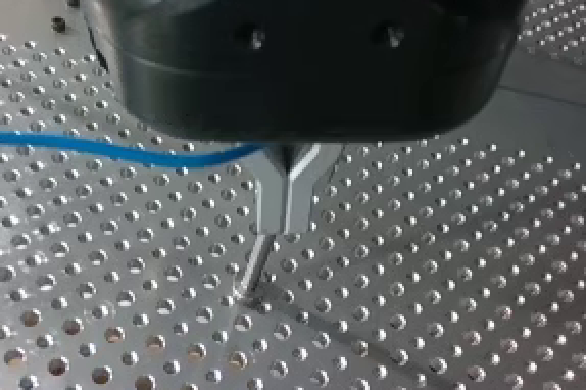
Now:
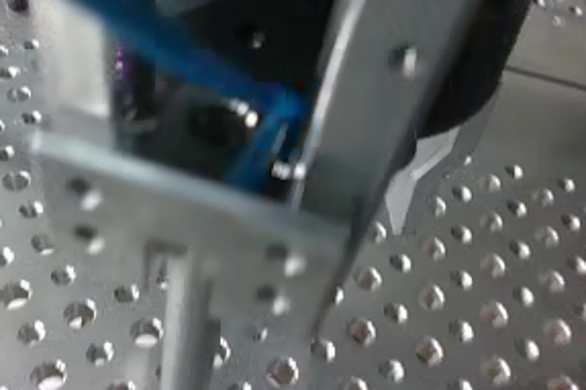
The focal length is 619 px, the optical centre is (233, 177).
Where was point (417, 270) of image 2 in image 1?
[353, 183]
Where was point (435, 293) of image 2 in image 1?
[363, 193]
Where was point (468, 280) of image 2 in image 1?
[379, 186]
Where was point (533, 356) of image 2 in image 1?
[411, 220]
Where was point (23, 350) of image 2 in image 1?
[164, 229]
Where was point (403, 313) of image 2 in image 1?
[347, 204]
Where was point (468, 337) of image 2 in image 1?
[379, 213]
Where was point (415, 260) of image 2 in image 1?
[352, 178]
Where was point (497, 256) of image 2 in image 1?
[394, 173]
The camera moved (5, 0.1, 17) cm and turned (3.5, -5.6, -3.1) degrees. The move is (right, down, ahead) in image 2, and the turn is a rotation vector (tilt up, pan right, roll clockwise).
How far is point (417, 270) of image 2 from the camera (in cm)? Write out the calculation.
Match in image 1: (353, 183)
Lens distortion: small
With the camera's turn undone = (353, 183) rotated by (-3.5, 5.6, 3.1) degrees = (416, 230)
Disparity in y = 230 − 270 = -40 px
Pixels from centre = 230 − 177 = 53 px
Depth = (focal length × move down − pixels from centre × move ahead) ÷ disparity = (619 × 0.1 − 53 × 17) ÷ (-40) = (61.9 − 901) ÷ (-40) = -839.1 ÷ (-40) = 21.0 cm
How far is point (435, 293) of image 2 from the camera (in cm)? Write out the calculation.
Match in image 1: (363, 193)
Lens distortion: small
With the camera's turn undone = (363, 193) rotated by (-3.5, 5.6, 3.1) degrees = (426, 241)
Disparity in y = 241 − 293 = -52 px
Pixels from centre = 241 − 177 = 64 px
Depth = (focal length × move down − pixels from centre × move ahead) ÷ disparity = (619 × 0.1 − 64 × 17) ÷ (-52) = (61.9 − 1088) ÷ (-52) = -1026.1 ÷ (-52) = 19.7 cm
